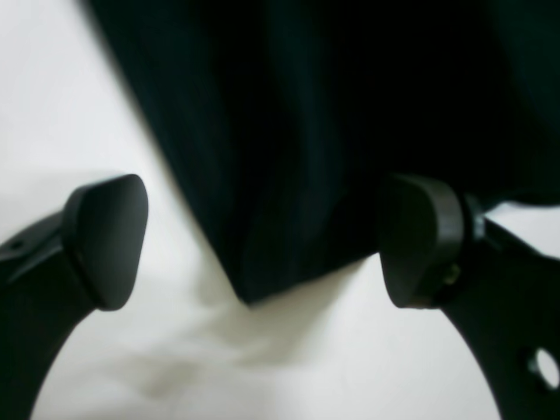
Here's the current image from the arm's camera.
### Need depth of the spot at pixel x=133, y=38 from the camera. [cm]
11.4

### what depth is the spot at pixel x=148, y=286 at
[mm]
133

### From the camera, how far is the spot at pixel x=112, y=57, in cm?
11.6

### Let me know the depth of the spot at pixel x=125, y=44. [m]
0.115

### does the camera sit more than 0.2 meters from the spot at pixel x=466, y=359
Nope.

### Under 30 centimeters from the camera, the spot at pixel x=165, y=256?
Yep.

